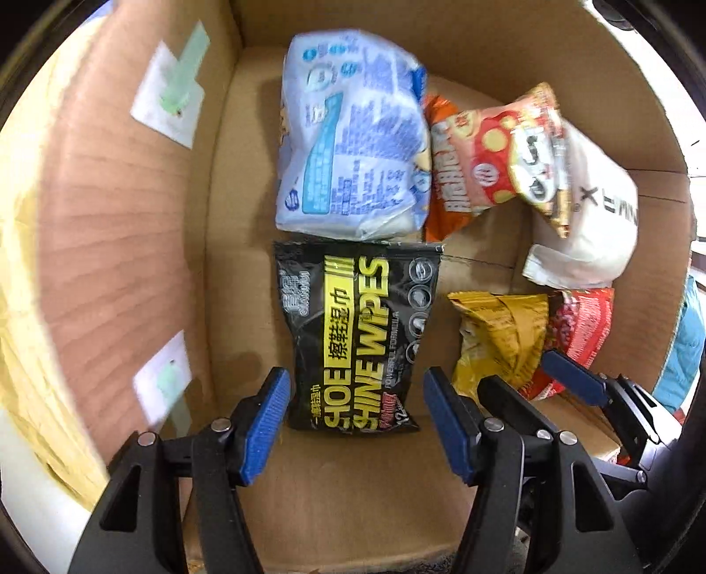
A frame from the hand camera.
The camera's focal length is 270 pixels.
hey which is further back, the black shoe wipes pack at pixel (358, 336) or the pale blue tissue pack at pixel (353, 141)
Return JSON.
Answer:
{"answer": "black shoe wipes pack"}
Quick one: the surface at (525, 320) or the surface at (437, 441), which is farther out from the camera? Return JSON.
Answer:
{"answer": "surface at (437, 441)"}
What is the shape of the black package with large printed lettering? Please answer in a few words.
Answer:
Roughly rectangular
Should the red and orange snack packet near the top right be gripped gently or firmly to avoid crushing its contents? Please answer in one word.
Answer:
Gently
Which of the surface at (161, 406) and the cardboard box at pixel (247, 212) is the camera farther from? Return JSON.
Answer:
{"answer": "cardboard box at pixel (247, 212)"}
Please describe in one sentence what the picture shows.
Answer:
The picture shows the inside of an open cardboard box holding several colourful packaged items, with dark gripper fingers with blue pads visible at the lower edge.
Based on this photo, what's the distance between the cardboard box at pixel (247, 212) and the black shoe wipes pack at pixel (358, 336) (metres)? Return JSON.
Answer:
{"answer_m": 0.084}
